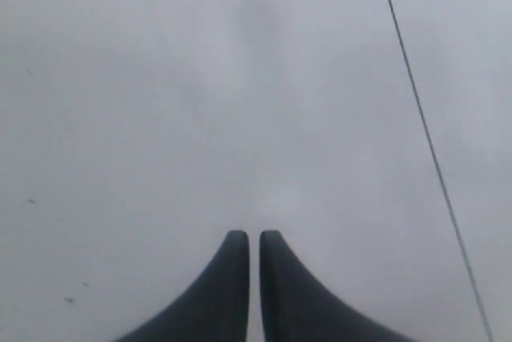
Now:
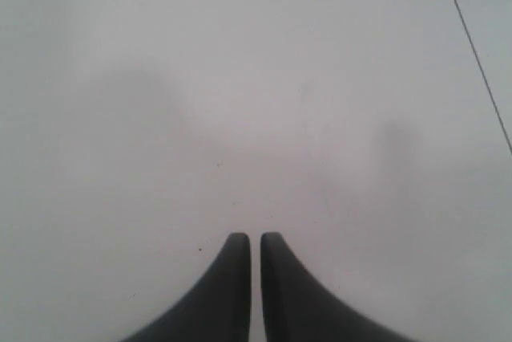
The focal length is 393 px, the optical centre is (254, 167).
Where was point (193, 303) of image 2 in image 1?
on the gripper
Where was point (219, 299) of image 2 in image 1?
on the gripper
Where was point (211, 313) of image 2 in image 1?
on the gripper
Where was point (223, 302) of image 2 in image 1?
on the gripper
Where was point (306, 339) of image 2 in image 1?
on the gripper
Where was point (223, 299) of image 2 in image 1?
on the gripper
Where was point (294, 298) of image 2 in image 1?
on the gripper
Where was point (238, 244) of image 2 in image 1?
on the gripper
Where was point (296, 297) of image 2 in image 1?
on the gripper
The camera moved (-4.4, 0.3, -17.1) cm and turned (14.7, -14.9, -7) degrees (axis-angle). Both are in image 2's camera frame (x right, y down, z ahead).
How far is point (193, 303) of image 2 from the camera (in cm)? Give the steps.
In image 1: it moves with the camera, so can't triangulate
Estimated depth ≈ 7.4 cm
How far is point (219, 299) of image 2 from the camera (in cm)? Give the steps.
In image 1: it moves with the camera, so can't triangulate
Estimated depth ≈ 7.6 cm
